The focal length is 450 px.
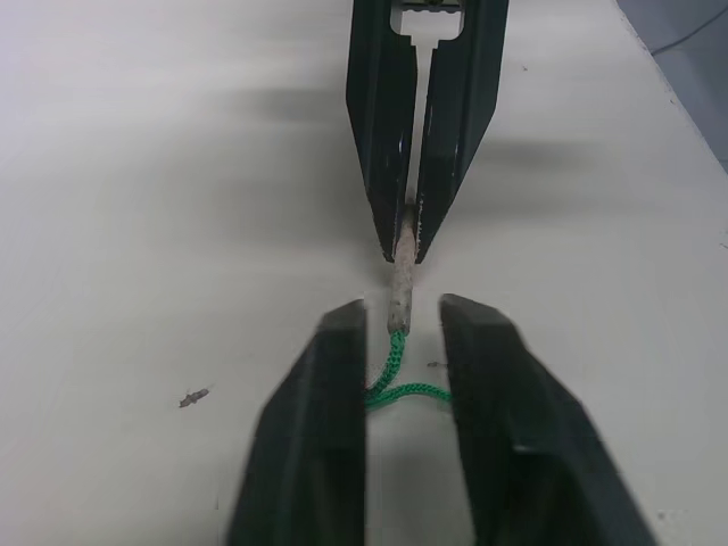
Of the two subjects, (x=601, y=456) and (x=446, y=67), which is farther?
(x=446, y=67)

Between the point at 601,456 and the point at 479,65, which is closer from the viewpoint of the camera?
the point at 601,456

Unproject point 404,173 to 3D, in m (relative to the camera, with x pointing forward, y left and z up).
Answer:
(0.105, -0.009, 0.023)

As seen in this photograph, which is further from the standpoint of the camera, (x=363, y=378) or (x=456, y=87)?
(x=456, y=87)

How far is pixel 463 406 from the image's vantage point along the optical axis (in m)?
0.076

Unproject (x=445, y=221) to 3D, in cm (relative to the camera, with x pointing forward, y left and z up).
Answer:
(12.1, -2.2, 1.4)

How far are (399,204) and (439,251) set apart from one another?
21 mm

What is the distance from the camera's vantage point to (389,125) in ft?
0.337

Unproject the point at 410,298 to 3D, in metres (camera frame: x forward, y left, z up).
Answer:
(0.102, -0.010, -0.006)

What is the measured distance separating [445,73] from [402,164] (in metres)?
0.023

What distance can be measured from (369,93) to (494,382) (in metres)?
0.069

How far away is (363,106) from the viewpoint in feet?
0.336

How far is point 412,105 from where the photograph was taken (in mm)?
104

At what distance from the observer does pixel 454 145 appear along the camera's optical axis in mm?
102

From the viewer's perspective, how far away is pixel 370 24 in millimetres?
102

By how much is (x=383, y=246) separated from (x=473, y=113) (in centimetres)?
3.7

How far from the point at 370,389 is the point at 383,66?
0.072 meters

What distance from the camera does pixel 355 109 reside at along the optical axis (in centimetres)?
10.3

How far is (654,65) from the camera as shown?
0.168m

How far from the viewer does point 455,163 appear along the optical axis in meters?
0.102

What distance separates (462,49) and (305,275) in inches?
2.58
